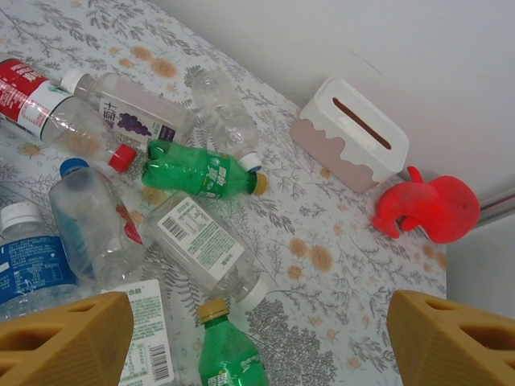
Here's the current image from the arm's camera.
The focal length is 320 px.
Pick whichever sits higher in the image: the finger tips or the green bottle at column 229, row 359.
The finger tips.

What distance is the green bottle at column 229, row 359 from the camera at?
295mm.

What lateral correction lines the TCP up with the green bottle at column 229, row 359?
Left by 27mm.

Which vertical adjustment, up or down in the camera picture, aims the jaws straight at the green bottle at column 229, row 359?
Down.

